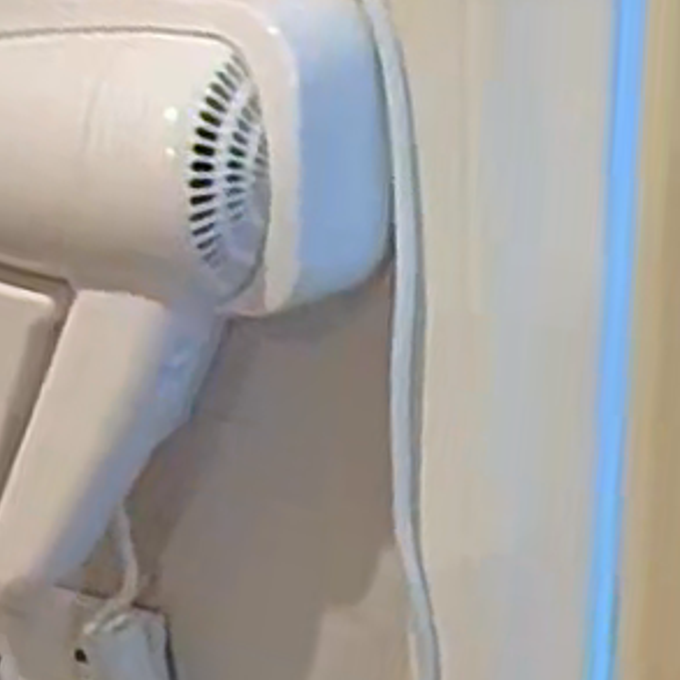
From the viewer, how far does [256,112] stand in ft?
1.287

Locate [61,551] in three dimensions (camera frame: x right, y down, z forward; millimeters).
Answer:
(-89, 68, 455)

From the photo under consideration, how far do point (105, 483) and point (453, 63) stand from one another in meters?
0.165

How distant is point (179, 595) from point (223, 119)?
9.59 inches

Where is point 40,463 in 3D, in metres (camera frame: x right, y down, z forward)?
(-0.092, 0.038, 0.439)

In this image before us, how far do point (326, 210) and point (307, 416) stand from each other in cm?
10.7

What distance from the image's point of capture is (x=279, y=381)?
49.8 cm

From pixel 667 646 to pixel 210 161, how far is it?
6.89 inches

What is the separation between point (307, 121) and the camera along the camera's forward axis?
399 mm

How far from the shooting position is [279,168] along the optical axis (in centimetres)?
39.8

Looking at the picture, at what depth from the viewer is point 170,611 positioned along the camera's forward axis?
1.870ft

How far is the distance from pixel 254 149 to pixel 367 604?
0.725 ft

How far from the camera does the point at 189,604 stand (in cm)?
56.9

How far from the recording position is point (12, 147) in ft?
1.647

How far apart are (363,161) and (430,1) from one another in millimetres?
48

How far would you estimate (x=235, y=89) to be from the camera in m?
0.388

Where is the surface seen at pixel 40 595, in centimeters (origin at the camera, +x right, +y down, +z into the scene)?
(-9.7, 8.3, 46.2)

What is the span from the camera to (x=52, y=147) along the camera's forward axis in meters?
0.516
